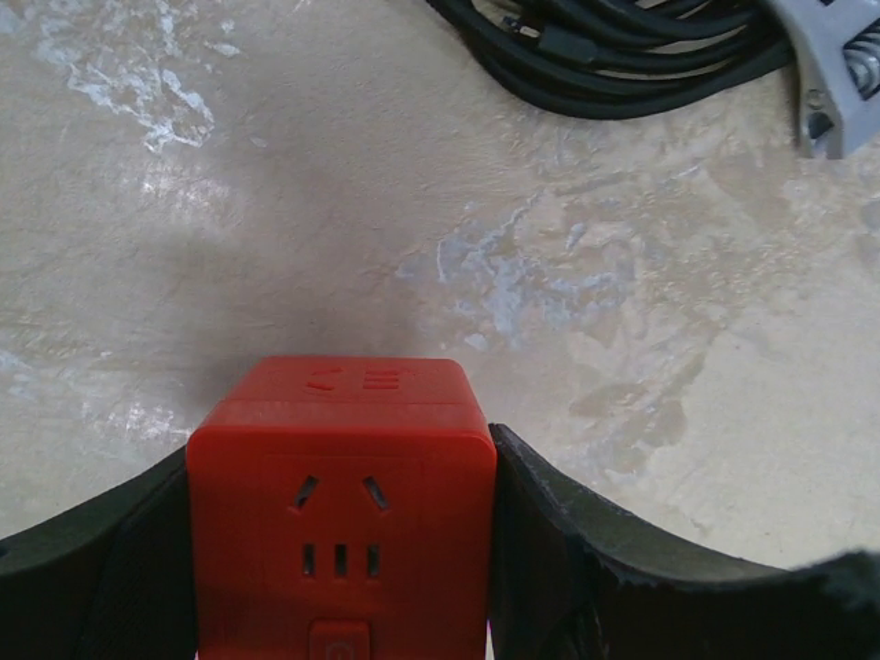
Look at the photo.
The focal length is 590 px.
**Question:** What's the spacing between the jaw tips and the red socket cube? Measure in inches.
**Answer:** Roughly 1.6 inches.

